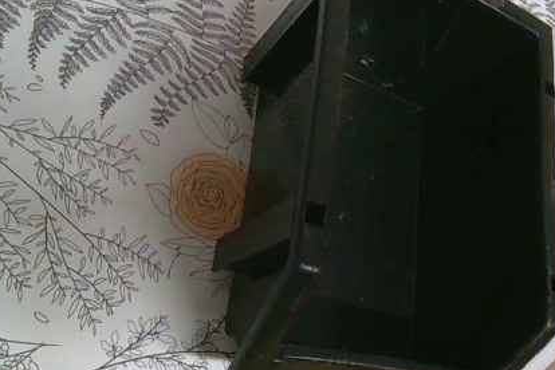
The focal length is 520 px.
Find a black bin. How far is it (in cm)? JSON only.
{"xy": [390, 254], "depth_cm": 26.6}
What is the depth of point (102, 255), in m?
0.201
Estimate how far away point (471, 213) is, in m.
0.247
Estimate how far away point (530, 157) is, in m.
0.224
